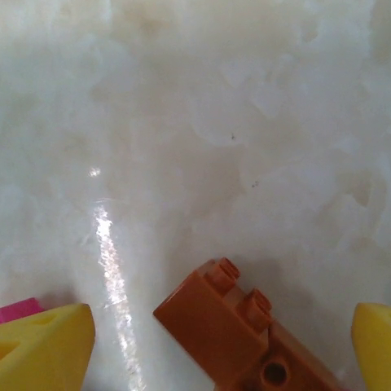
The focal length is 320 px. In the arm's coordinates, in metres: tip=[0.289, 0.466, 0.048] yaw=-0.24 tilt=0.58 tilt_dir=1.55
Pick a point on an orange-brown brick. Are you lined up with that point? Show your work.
Orange-brown brick: at (234, 326)
Going straight down, the gripper lands at: (224, 318)
Offset right in the picture ≈ 0.003 m
Offset up in the picture ≈ -0.002 m
Picture right, in the arm's axes = (cos(yaw), sin(yaw)) = (cos(-0.24), sin(-0.24)) = (0.971, -0.238)
Picture up, in the arm's axes = (-sin(yaw), cos(yaw)) = (0.238, 0.971)
Move = offset right × picture right + offset up × picture up = 0.003 × (0.971, -0.238) + (-0.002) × (0.238, 0.971) = (0.002, -0.003) m
Target = tip + move = (0.289, 0.466) + (0.002, -0.003) = (0.291, 0.463) m
Length of the move = √(0.002² + (-0.003)²) = 0.004 m
Lined up (within 0.02 m)? 0.004 < 0.02, so yes
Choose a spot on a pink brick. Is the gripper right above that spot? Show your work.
Pink brick: at (2, 313)
Going straight down, the gripper lands at: (224, 318)
Offset right in the picture ≈ -0.082 m
Offset up in the picture ≈ -0.003 m
Picture right, in the arm's axes = (cos(yaw), sin(yaw)) = (cos(-0.24), sin(-0.24)) = (0.971, -0.238)
Picture up, in the arm's axes = (-sin(yaw), cos(yaw)) = (0.238, 0.971)
Move = offset right × picture right + offset up × picture up = -0.082 × (0.971, -0.238) + (-0.003) × (0.238, 0.971) = (-0.080, 0.017) m
Target = tip + move = (0.289, 0.466) + (-0.080, 0.017) = (0.209, 0.483) m
Length of the move = √((-0.080)² + 0.017²) = 0.082 m
Lined up (within 0.02 m)? 0.082 ≥ 0.02, so no
